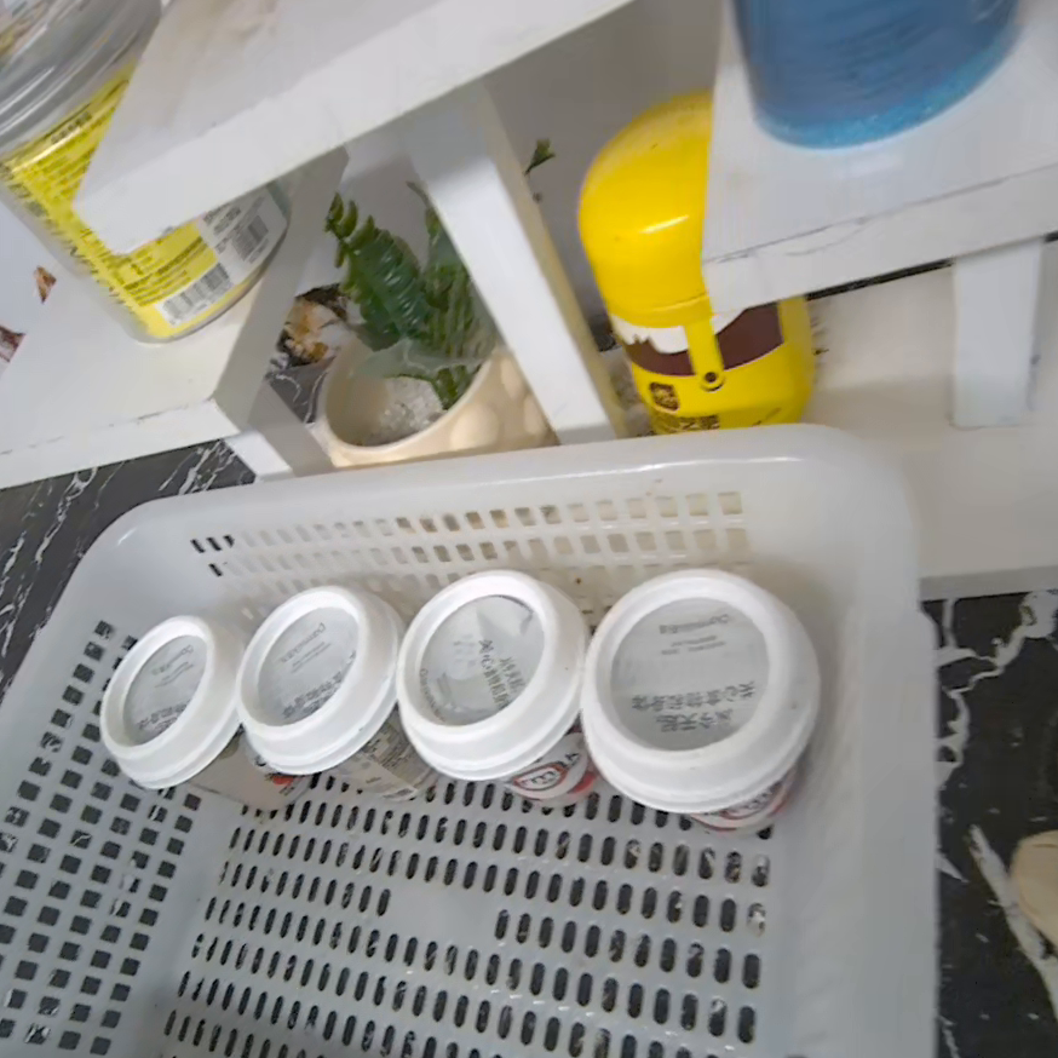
Operator: From this vantage point, how far off is the yogurt @ (x=494, y=648)?
Robot: About 11.3 in.
Operator: distance camera the white slotted basket
Robot: About 12.0 in.
Operator: Tell me if the yogurt @ (x=494, y=648) would slide into a 6 in opening without touching the sides.
Robot: Yes.
